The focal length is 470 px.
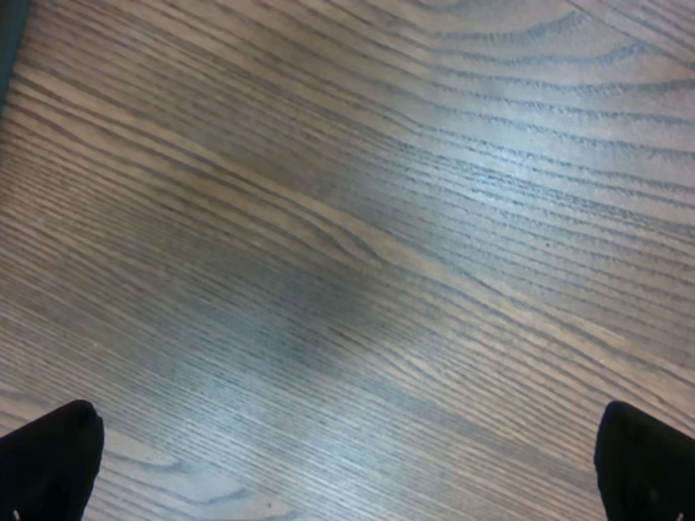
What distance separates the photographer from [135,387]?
24.7 cm

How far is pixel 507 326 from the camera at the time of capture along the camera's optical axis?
0.766ft

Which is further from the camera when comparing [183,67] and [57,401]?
[57,401]

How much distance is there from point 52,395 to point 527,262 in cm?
25.8

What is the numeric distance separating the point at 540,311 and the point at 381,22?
0.15m

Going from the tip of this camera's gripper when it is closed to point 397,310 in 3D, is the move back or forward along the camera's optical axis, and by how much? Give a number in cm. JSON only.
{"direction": "forward", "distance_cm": 13.9}

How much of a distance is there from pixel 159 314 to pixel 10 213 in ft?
0.29

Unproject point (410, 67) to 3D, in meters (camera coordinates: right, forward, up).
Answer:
(0.028, 0.210, 0.086)

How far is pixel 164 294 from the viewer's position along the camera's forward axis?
23.6cm

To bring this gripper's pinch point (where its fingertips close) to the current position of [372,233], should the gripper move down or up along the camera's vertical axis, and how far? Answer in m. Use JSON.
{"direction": "up", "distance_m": 0.047}

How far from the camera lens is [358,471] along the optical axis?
25.4cm

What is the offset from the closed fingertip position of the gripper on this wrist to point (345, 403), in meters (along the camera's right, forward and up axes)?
(0.001, 0.150, -0.040)

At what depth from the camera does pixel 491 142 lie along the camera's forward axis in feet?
0.71

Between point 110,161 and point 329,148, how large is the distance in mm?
105

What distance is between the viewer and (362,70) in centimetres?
21.1

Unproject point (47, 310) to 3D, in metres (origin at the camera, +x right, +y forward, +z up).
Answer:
(-0.156, 0.240, -0.026)

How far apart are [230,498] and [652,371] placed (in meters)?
0.23

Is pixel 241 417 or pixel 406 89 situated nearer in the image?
pixel 406 89

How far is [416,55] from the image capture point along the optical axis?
0.21 meters

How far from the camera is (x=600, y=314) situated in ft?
0.76

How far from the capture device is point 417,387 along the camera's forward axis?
24.2cm

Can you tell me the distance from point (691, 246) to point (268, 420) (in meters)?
0.23

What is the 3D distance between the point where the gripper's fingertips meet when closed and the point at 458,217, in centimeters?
14.9

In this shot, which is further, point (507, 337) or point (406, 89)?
point (507, 337)

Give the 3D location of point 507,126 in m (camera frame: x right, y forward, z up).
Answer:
(0.073, 0.214, 0.061)
